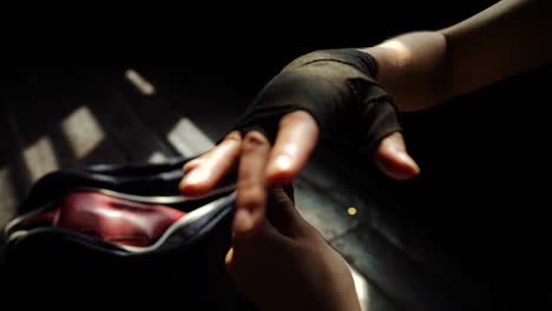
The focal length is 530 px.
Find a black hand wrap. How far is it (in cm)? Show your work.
Position in the image: (327, 98)
Edge pixels: (256, 97), (393, 100)
Apparent size = √((393 - 256)² + (100 - 97)²) = 137 px
Real size ≈ 11.0 cm
Depth = focal length · real size / apparent size = 530 · 11.0 / 137 = 42.6 cm
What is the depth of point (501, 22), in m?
0.588
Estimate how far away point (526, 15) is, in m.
0.578
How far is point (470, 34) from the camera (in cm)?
61.0
